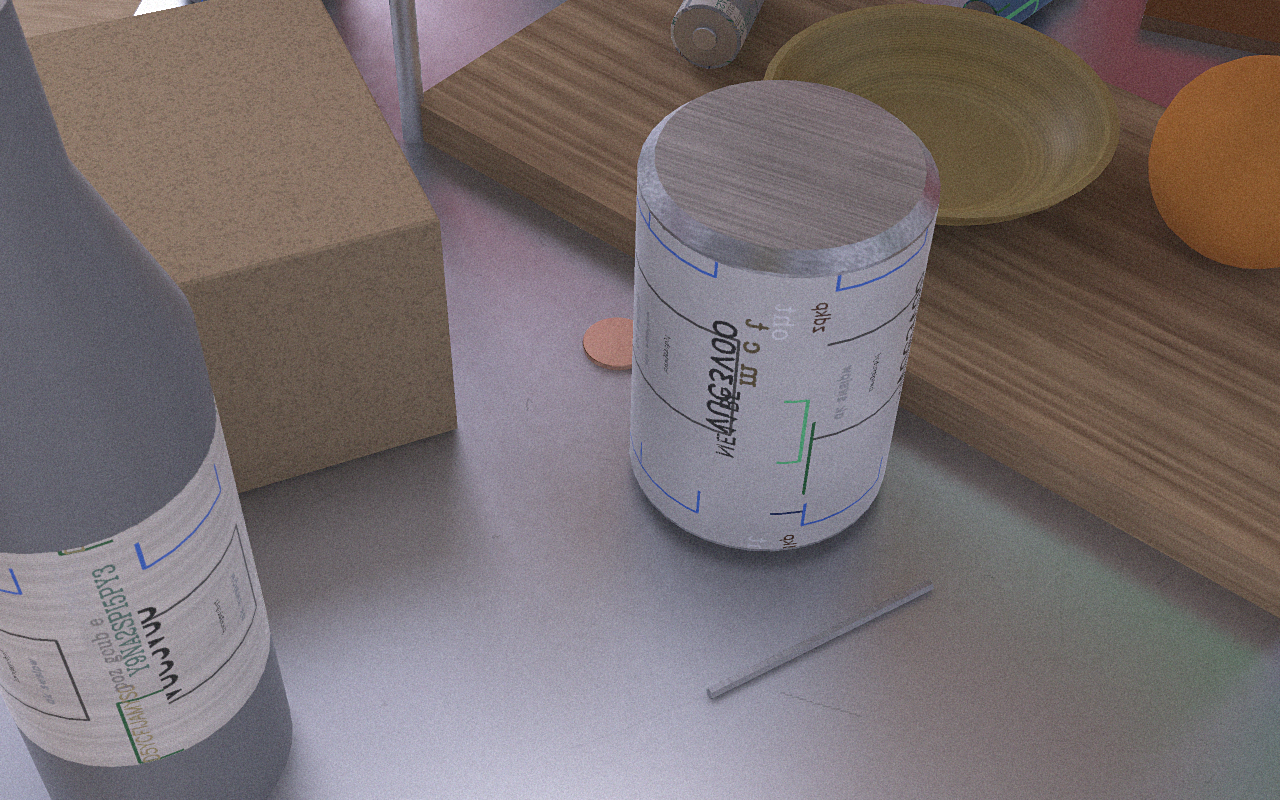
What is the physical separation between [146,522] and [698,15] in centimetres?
32.4

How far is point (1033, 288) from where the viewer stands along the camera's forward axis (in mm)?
504

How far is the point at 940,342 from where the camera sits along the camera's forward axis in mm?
486

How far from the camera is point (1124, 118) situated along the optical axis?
56.6 centimetres

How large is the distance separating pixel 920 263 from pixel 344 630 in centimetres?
17.7

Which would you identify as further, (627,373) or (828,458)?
(627,373)

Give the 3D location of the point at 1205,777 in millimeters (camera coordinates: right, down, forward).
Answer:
(141, 94, 404)

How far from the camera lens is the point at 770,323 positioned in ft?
1.253

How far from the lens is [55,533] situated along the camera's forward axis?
296mm

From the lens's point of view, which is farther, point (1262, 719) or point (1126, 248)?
point (1126, 248)

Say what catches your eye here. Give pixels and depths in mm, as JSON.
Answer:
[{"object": "bowl", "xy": [969, 101], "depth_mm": 563}, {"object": "coin", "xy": [610, 343], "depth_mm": 502}]

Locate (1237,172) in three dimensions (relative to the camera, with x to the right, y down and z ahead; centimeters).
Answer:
(17.5, -6.6, 47.3)

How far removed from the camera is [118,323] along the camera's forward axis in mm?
284

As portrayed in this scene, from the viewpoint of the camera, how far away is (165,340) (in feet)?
0.969

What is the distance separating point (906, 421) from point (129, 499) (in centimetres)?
25.5

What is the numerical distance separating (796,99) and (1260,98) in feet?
0.513

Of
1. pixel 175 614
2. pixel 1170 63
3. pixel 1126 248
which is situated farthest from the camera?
pixel 1170 63

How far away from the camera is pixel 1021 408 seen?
468 mm
